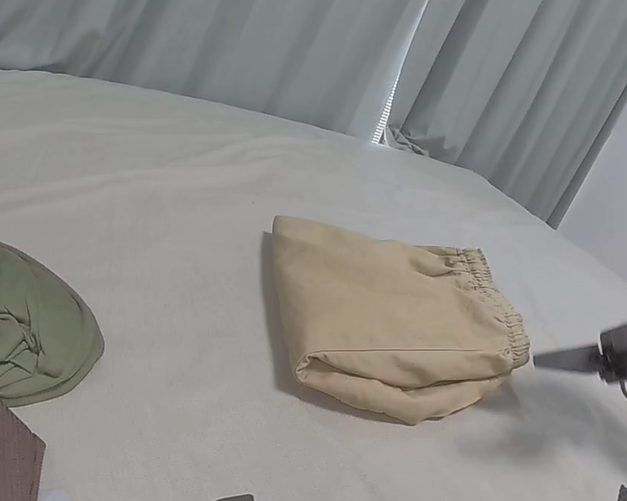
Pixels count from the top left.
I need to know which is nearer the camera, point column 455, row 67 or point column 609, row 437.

Point column 609, row 437

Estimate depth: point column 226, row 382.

10 inches

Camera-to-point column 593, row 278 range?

32 inches

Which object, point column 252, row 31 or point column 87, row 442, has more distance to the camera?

Point column 252, row 31

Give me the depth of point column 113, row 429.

8 inches

